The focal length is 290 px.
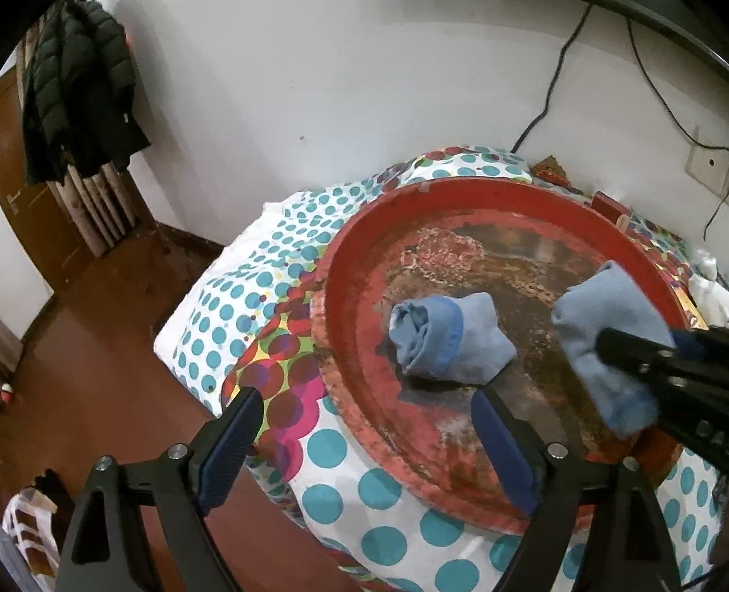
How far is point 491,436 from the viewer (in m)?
0.086

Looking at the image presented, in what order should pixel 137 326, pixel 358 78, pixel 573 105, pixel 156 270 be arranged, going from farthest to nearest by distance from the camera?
1. pixel 156 270
2. pixel 137 326
3. pixel 358 78
4. pixel 573 105

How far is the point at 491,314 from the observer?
0.180m

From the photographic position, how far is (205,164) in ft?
2.828

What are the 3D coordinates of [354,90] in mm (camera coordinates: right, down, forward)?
(-20, -384, 450)

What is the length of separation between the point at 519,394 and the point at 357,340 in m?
0.119

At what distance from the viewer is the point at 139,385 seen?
2.963 ft

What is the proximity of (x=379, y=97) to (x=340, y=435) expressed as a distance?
1.712 feet

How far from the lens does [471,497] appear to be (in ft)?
0.403

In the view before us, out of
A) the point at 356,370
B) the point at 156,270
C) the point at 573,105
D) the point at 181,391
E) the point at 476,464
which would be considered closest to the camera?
the point at 476,464

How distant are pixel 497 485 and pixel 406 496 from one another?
0.174ft

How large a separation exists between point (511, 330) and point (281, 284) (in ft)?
0.997

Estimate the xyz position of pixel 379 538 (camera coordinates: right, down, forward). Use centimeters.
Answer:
(0.8, 12.9, 11.7)

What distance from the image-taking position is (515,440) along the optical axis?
72 mm

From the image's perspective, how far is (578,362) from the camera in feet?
0.421

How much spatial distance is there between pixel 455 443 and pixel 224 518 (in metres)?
0.881

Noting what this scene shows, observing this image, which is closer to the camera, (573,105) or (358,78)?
(573,105)

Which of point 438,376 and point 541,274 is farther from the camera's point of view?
point 541,274

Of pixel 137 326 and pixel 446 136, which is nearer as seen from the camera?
pixel 446 136

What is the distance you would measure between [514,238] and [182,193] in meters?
1.361

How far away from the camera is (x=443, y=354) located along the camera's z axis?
6.01 inches

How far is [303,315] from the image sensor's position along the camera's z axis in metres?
0.228

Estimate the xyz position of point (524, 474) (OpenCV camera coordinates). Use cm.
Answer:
(4.4, 4.8, 6.0)
